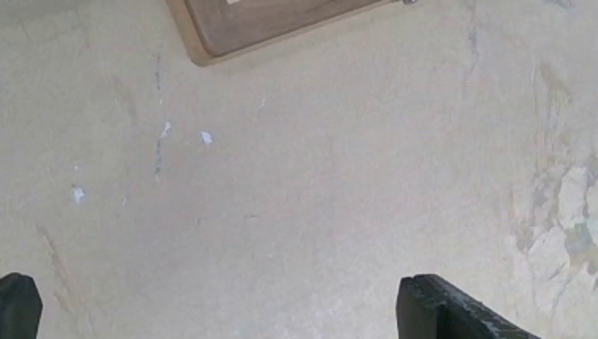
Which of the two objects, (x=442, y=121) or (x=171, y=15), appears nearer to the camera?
(x=171, y=15)

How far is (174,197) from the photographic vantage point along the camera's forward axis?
13.47 inches

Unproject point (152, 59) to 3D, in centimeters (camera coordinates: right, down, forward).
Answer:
(-7.5, -5.6, 34.3)

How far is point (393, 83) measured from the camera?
0.405m

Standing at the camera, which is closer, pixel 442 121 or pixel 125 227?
pixel 125 227

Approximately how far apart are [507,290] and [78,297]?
0.850 feet

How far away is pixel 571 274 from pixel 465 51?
0.162 m

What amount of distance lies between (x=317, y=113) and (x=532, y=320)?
7.62 inches

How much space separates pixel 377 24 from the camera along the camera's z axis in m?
0.404

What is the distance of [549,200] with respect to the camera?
44.9 cm

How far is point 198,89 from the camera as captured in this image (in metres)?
0.353

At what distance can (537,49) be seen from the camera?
456 millimetres

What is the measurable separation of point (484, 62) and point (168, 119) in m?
0.210

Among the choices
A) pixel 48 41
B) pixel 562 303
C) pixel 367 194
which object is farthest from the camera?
pixel 562 303

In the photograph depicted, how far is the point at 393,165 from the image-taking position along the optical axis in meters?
0.400

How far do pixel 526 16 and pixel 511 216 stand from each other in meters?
0.132

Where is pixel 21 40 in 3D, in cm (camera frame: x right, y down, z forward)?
(-13.2, -6.1, 31.6)

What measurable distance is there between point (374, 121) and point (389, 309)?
0.108 m

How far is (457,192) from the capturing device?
1.372ft

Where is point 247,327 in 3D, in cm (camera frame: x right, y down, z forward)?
(-2.7, 8.2, 35.3)

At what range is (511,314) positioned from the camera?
0.429 m

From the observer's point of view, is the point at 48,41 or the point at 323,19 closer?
the point at 48,41

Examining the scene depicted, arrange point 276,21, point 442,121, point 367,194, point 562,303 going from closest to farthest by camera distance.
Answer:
point 276,21
point 367,194
point 442,121
point 562,303
